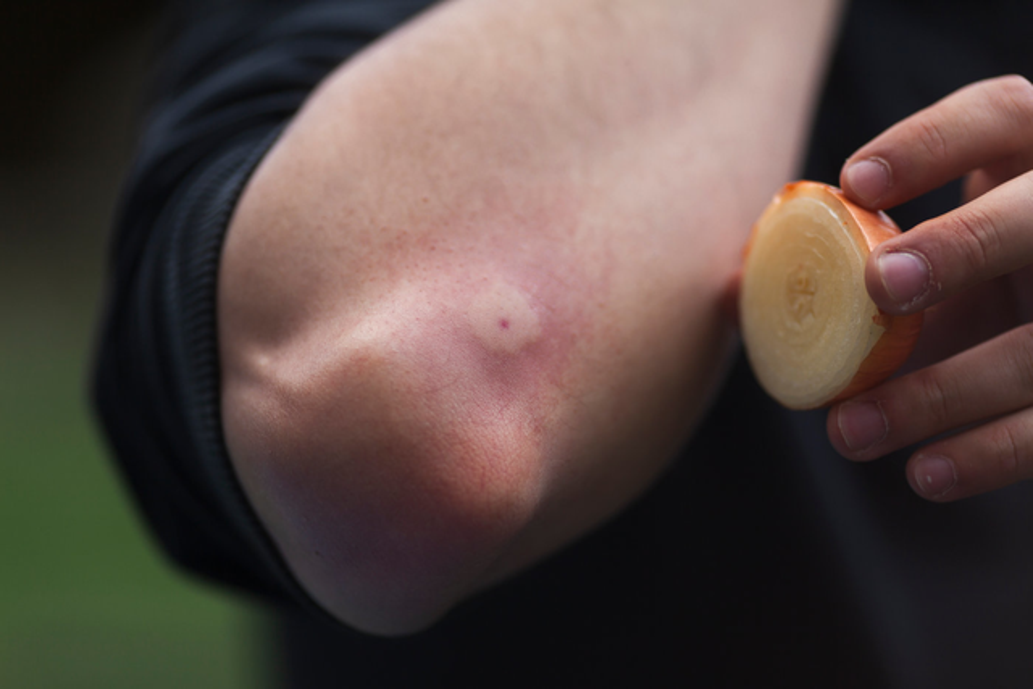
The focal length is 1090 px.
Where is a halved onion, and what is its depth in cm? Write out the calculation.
Position in the image: (817, 299)
Edge pixels: (804, 181), (828, 404)
Span in pixels = sqrt((828 - 804)^2 + (404 - 181)^2) = 224 px
True span: about 5.7 cm
Depth = focal length * true span / span in pixels = 1090 * 5.7 / 224 = 27.7 cm
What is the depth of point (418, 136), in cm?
30.5
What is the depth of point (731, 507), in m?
0.378
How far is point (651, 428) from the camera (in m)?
0.316
